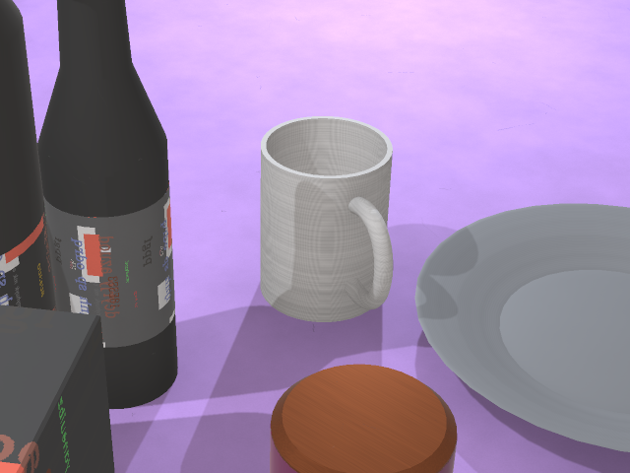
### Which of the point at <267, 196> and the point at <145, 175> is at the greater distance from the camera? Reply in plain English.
Checking the point at <267, 196> against the point at <145, 175>, the farther from the camera turns out to be the point at <267, 196>.

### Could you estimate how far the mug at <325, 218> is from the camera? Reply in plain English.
The scene depth at the mug at <325, 218> is 0.612 meters.

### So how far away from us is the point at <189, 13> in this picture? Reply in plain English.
Looking through the camera, the point at <189, 13> is about 1.038 meters away.

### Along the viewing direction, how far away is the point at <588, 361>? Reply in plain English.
The point at <588, 361> has a depth from the camera of 0.620 meters.

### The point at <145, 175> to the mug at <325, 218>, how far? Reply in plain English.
In the real scene, the point at <145, 175> and the mug at <325, 218> are separated by 0.125 meters, point to point.

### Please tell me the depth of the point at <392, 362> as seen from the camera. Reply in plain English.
Judging by eye, the point at <392, 362> is 0.621 meters from the camera.

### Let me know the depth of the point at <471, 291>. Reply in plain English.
The camera is separated from the point at <471, 291> by 0.660 meters.

